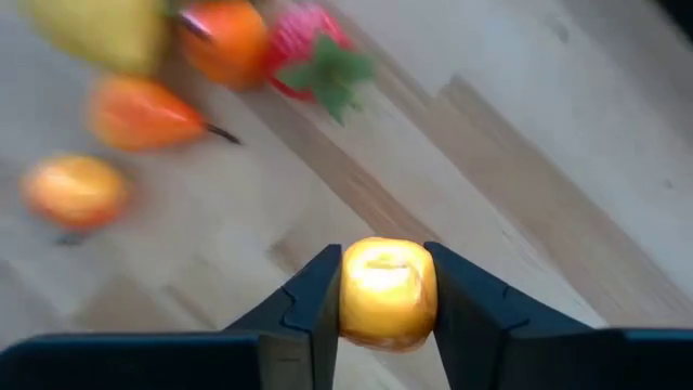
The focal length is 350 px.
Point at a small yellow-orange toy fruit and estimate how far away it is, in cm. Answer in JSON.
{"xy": [388, 293], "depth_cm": 8.4}
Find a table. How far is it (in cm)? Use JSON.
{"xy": [564, 173], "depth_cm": 14.6}
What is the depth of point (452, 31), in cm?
13.9
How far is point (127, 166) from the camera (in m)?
0.154
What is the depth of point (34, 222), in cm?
16.0
